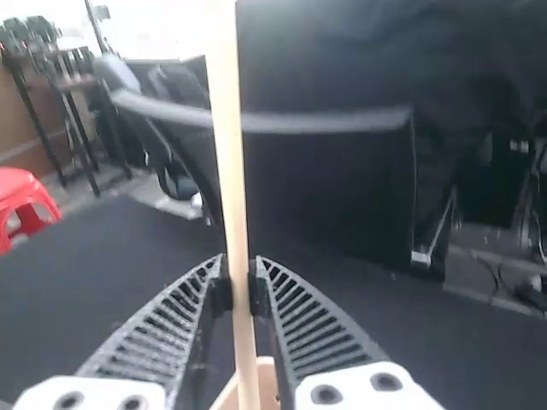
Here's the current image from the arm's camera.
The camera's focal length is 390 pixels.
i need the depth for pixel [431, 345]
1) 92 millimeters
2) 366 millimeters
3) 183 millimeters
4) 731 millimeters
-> 2
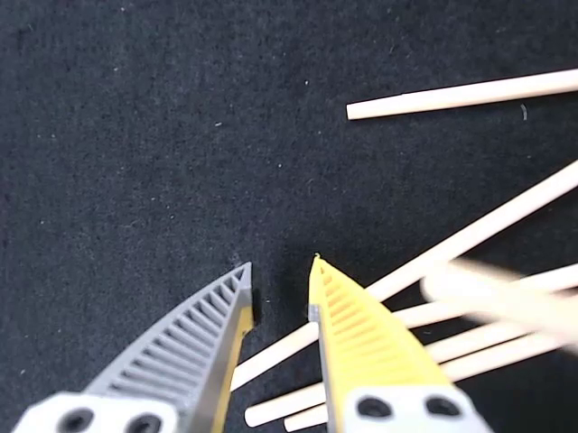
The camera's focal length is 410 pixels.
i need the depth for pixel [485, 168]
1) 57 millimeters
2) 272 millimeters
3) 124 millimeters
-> 3
